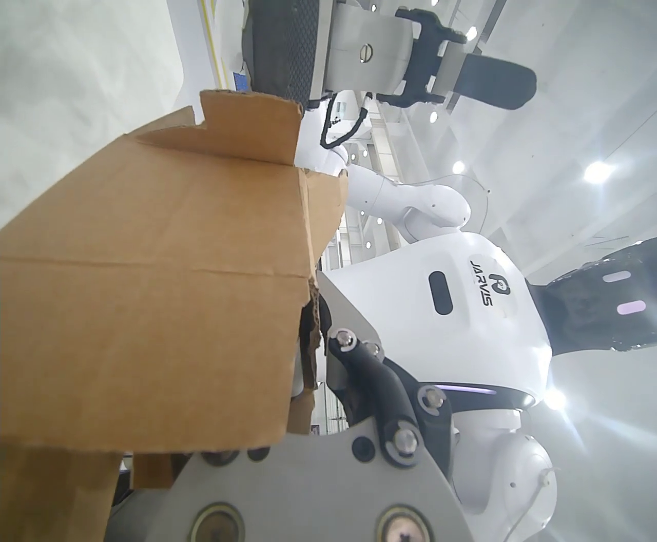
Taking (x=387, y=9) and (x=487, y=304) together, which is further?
(x=487, y=304)

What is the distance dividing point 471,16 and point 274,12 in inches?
243.62

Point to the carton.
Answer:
(154, 287)

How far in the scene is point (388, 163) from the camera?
18.758 ft

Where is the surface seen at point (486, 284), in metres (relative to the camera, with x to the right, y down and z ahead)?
(0.240, 0.011, 0.334)

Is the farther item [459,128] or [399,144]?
[399,144]

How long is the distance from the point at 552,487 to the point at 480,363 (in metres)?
0.187

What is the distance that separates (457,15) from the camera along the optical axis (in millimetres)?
3891

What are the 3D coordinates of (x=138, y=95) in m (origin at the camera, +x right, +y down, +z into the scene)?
(-0.258, -0.266, 0.340)

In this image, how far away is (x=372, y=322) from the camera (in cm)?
38.0

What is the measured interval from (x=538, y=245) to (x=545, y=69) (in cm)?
243.0

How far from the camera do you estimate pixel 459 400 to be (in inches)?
13.58

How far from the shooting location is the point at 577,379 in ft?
8.653

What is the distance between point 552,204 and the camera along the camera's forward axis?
318.9 cm

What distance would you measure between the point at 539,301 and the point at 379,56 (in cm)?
47.6

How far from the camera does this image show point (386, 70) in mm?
137

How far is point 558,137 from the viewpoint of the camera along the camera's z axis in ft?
9.882

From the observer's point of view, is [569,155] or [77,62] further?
[569,155]
